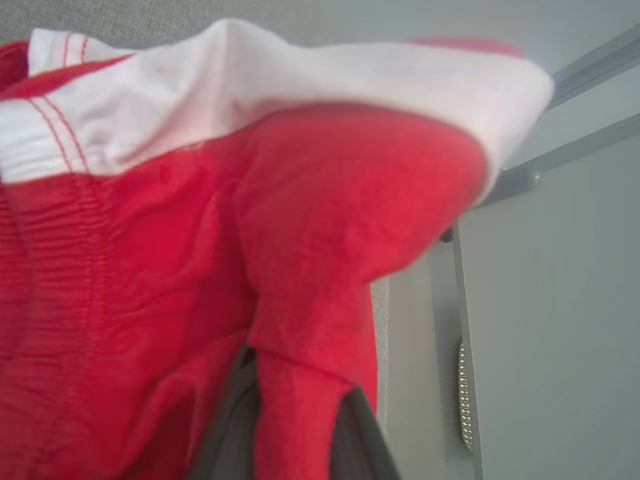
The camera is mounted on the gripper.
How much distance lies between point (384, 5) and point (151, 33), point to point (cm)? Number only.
43.4
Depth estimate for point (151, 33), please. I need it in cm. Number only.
17.5
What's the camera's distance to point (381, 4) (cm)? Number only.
50.9
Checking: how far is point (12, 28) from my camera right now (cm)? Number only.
13.5
